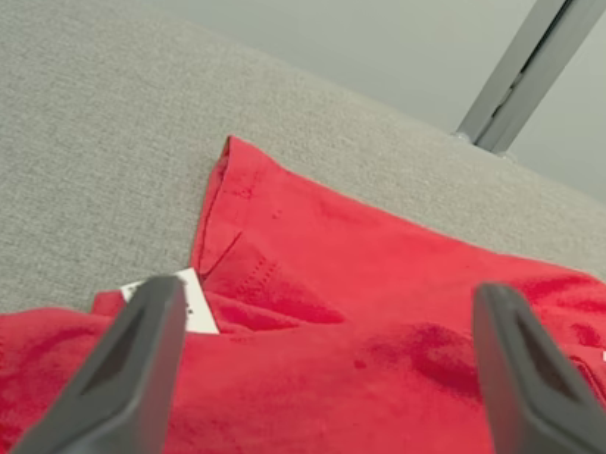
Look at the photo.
[request] What's the distance to the spot at pixel (472, 91) from the camera position?
[reply] 91.7 centimeters
[request] What's the distance to the spot at pixel (309, 181) from the camera position?
[reply] 36.1 centimeters
[request] What's the distance to the spot at pixel (18, 99) from the camera position?
[reply] 33.1 centimeters
[request] What's the distance to the spot at pixel (252, 147) from the camera position?
[reply] 34.6 centimeters
[request] What's the distance to the spot at pixel (133, 210) from the camera position?
[reply] 29.9 centimeters
[request] What's the distance to the spot at pixel (122, 351) from the camera position?
[reply] 8.9 centimeters
[request] i need the depth for the spot at pixel (19, 326)
[reply] 19.4 centimeters
